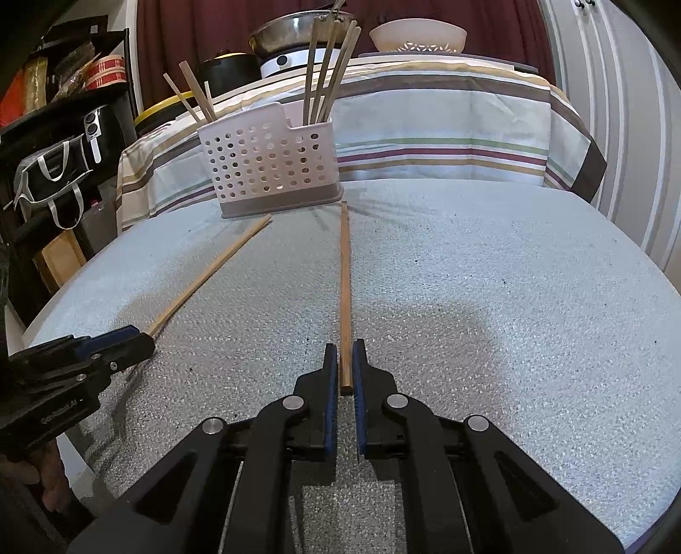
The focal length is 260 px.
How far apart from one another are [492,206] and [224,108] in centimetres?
56.6

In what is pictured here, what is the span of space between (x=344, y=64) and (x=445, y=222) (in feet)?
0.659

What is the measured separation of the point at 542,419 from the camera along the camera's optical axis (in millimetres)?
80

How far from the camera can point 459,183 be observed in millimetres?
336

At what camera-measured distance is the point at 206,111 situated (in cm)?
25.0

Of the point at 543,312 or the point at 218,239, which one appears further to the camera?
the point at 218,239

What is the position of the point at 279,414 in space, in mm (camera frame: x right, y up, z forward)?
(-19, -38, 71)

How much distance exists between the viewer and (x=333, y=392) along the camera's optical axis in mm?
87

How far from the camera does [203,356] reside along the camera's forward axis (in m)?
0.143

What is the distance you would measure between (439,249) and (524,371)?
0.398 ft

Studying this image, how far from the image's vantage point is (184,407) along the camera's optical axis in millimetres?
114

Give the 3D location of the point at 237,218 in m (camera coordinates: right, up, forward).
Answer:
(-0.148, 0.098, 0.338)

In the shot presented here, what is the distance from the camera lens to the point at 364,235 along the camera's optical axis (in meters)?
0.233

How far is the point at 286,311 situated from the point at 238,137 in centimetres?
25.6

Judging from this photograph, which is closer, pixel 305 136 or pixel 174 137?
pixel 305 136

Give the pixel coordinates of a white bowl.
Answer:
(417, 36)

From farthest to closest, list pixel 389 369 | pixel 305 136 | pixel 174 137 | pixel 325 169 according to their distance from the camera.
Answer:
pixel 174 137
pixel 325 169
pixel 305 136
pixel 389 369

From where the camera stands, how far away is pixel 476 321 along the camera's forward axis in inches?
5.29
